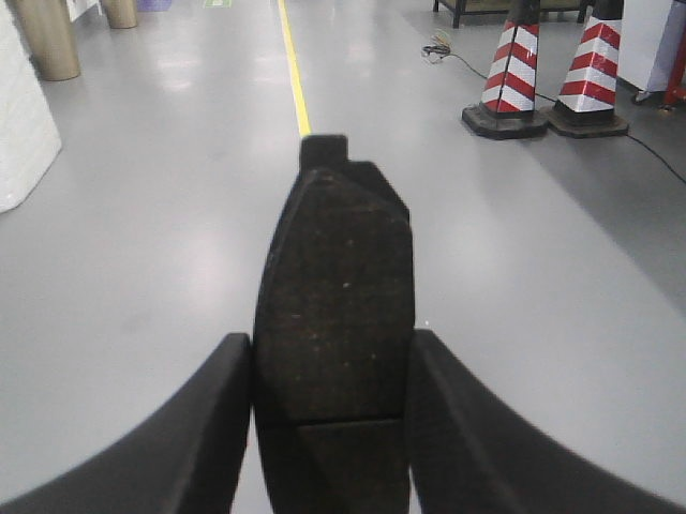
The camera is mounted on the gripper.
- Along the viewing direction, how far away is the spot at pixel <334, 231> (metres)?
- The spot at pixel <334, 231> sits about 0.122 m away.
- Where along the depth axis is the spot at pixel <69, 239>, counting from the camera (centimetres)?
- I'd say 192.2 cm.
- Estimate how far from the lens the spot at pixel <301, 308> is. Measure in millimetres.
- 121 mm from the camera.
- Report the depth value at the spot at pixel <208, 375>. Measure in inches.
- Roughly 4.1 in.
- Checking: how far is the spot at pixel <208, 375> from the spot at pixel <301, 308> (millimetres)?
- The distance is about 26 mm.
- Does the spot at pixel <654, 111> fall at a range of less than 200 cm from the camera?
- No.
